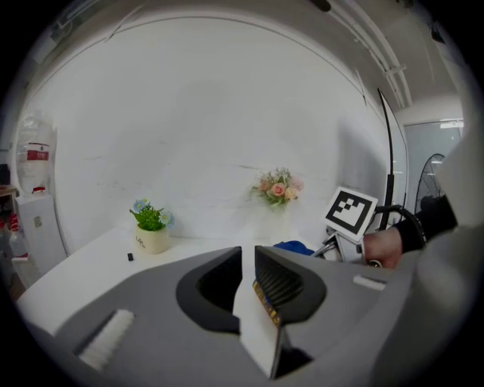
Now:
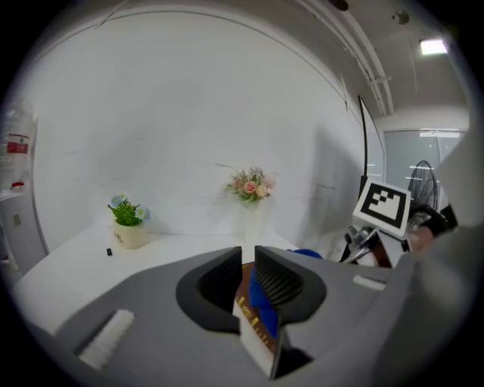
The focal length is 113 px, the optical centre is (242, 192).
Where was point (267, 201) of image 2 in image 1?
[293, 203]
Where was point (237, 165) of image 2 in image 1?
[261, 167]
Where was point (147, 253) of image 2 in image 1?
[171, 258]
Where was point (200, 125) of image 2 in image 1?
[222, 127]
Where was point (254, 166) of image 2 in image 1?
[280, 167]
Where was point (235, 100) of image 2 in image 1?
[255, 100]
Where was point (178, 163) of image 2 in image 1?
[202, 166]
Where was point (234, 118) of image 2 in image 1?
[255, 118]
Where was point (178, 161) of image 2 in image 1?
[201, 164]
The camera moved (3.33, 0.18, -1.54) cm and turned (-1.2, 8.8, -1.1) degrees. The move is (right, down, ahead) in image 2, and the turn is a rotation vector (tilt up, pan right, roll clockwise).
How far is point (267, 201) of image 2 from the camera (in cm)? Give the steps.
Same point in image 1: (293, 203)
Lens distortion: small
Corrected for the turn = (293, 203) rotated by (1.2, -8.8, 1.1) degrees = (273, 201)
Shift in x = 273 − 267 = 6 px, too small to triangulate
Depth ≈ 55.9 cm
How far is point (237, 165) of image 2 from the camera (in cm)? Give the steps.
Same point in image 1: (261, 167)
Lens distortion: small
Corrected for the turn = (261, 167) rotated by (1.2, -8.8, 1.1) degrees = (244, 165)
Shift in x = 244 − 237 = 7 px, too small to triangulate
Depth ≈ 47.6 cm
